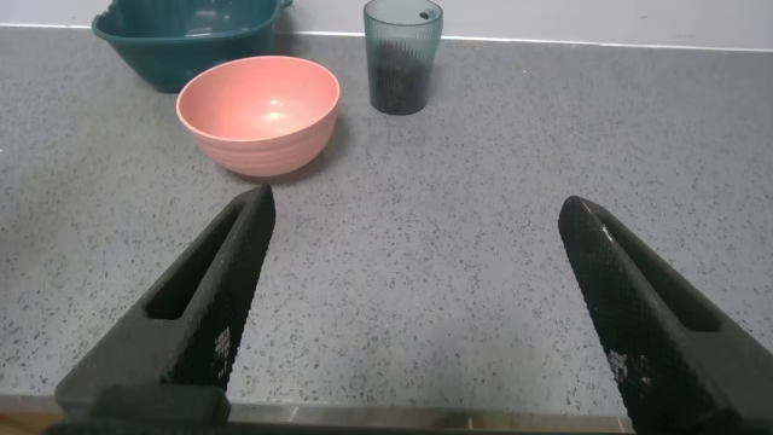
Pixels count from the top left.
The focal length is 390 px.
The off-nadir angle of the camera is 43°.
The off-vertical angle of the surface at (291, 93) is 22°.
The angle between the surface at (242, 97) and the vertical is 17°.
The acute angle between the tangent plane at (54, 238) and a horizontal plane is 0°.
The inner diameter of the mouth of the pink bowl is 5.4 inches.
